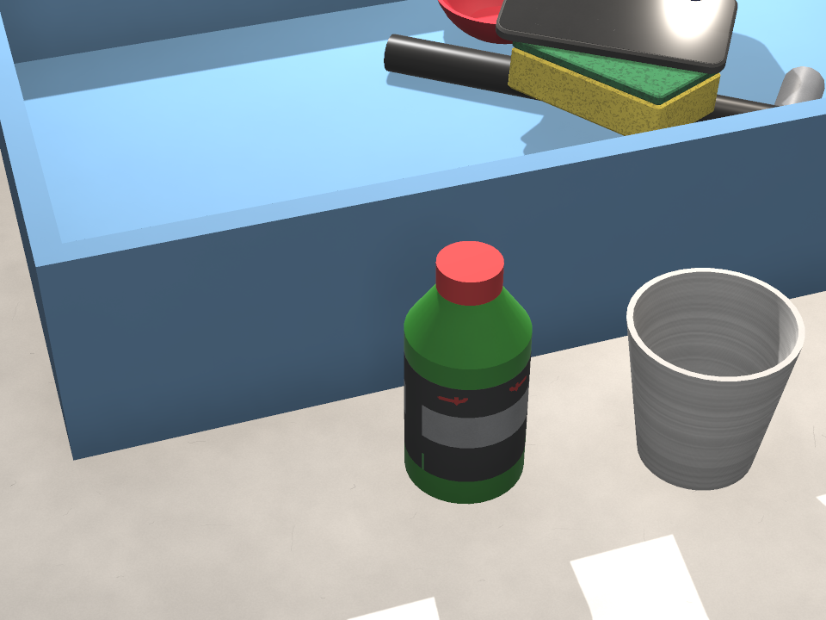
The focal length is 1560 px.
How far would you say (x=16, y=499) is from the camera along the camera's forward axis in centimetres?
74.4

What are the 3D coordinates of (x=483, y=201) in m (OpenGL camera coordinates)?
(0.034, 0.052, -0.748)

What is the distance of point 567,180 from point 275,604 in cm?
24.5

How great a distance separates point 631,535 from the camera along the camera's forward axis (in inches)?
28.62

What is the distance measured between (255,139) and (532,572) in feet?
1.261

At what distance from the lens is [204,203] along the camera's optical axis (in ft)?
3.039

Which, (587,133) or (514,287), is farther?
(587,133)

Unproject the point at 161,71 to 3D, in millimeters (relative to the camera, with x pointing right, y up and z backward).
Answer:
(-168, 160, -1044)

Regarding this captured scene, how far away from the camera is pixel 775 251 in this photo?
2.739ft

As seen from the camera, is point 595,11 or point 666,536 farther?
point 595,11

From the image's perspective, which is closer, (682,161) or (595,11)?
(682,161)

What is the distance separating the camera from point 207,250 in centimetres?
71.3

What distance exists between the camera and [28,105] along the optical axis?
1.010 m

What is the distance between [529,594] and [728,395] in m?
0.126

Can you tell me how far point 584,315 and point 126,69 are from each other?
398mm

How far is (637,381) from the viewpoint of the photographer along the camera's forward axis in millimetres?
726

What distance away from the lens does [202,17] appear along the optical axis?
1.075m

